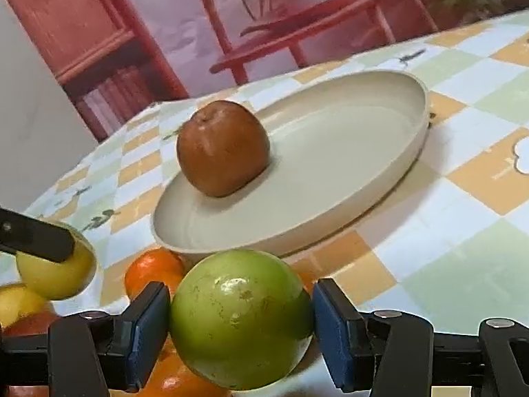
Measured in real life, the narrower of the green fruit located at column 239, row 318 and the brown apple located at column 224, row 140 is the green fruit.
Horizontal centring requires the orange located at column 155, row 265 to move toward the right.
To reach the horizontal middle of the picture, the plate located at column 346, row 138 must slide left.
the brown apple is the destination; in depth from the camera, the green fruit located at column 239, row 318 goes farther
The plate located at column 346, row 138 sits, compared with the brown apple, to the right in the photo.
